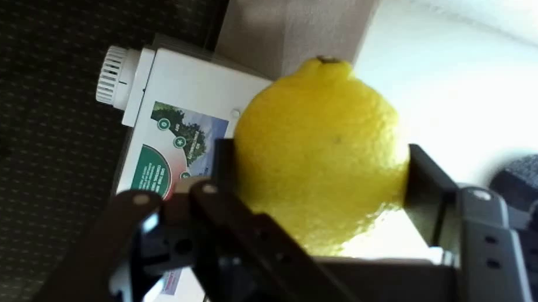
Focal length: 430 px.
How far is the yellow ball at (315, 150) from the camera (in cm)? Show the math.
True size: about 6.0 cm
Opposite edges: (266, 87), (373, 224)
Apparent size = sqrt((373 - 266)^2 + (224 - 87)^2) = 174 px
Distance from the camera = focal length * true size / apparent size = 430 * 6.0 / 174 = 14.8 cm
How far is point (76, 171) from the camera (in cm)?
101.0
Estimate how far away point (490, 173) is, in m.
0.288
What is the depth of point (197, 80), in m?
0.415
